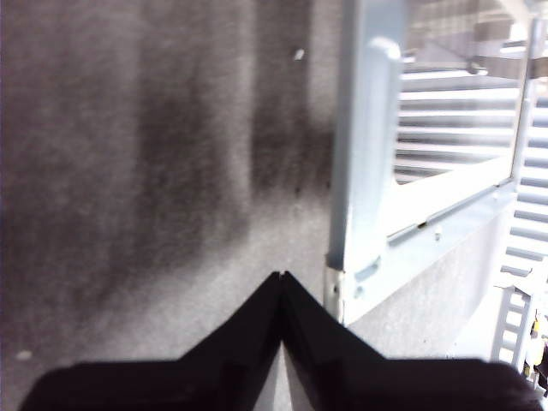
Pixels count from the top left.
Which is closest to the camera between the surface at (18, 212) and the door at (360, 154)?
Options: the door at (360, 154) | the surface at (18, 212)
the surface at (18, 212)
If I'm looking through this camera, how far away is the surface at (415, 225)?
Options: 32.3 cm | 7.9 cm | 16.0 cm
16.0 cm
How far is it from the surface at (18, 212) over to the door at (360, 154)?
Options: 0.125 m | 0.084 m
0.084 m
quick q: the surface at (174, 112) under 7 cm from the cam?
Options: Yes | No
No
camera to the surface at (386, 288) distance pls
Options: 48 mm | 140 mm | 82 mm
140 mm
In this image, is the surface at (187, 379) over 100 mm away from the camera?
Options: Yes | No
No
